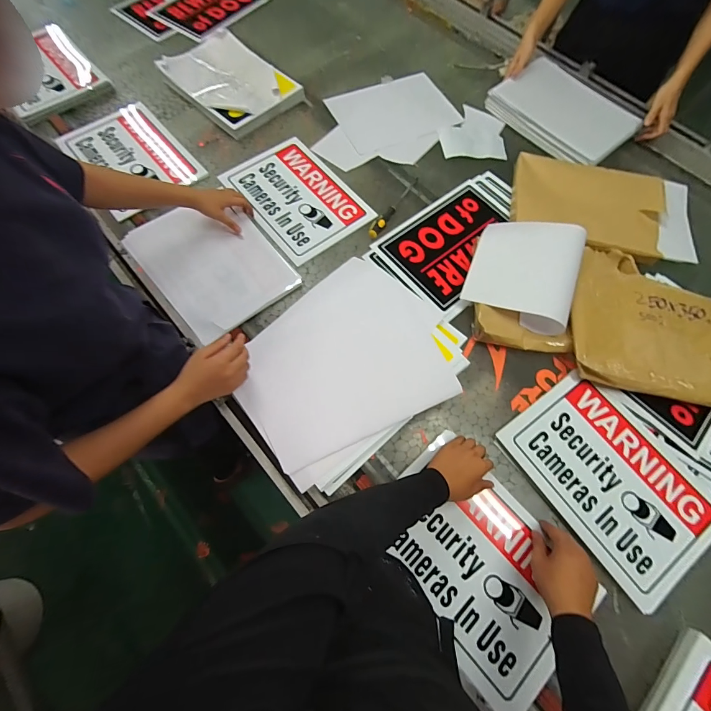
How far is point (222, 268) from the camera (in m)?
0.782
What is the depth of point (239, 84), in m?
0.990
